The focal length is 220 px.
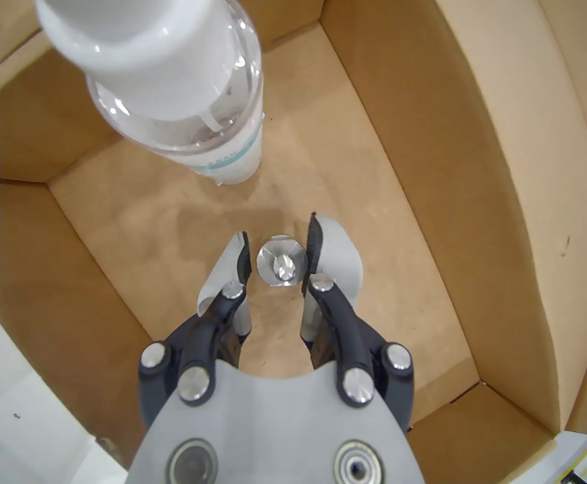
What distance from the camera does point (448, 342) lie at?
167mm

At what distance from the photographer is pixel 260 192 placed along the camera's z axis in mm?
141

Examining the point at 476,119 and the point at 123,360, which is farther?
the point at 123,360

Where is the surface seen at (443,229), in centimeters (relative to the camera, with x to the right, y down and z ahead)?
(9.9, -0.2, 13.1)

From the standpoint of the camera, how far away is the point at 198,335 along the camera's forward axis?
70mm

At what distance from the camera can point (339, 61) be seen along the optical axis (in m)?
0.13

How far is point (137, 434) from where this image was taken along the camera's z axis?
0.11 meters

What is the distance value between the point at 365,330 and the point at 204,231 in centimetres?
10.9

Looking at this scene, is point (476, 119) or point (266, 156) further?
point (266, 156)

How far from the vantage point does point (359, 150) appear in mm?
141

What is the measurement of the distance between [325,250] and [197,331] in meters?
0.06

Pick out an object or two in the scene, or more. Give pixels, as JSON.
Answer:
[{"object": "white cap", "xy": [175, 92]}]

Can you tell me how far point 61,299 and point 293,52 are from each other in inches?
7.52

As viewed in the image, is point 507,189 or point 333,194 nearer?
point 507,189

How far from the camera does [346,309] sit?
7.9 centimetres

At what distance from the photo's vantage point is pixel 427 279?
15.8 cm

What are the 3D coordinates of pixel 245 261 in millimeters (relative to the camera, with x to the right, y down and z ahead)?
(-21, 15, 113)

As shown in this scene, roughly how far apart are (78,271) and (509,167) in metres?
0.22
